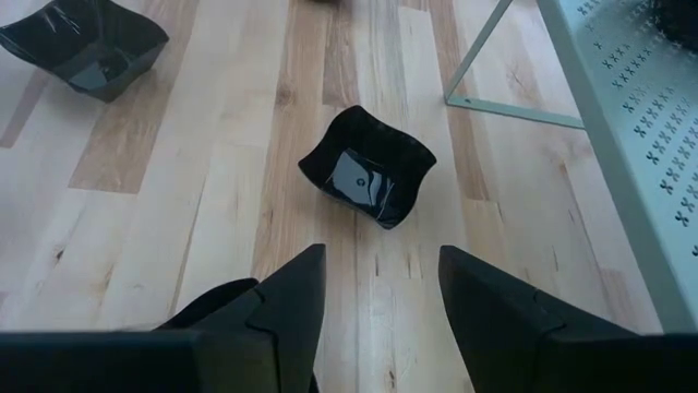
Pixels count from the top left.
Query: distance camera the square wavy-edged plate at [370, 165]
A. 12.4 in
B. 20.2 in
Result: A.
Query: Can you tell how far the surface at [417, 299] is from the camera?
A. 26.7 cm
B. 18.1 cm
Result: A.
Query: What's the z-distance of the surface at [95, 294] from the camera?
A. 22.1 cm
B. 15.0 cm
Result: A.
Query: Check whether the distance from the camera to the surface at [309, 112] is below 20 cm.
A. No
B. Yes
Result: A.
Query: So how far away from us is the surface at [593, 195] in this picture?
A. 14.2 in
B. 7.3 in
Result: A.
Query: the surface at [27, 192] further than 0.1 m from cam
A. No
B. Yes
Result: B.
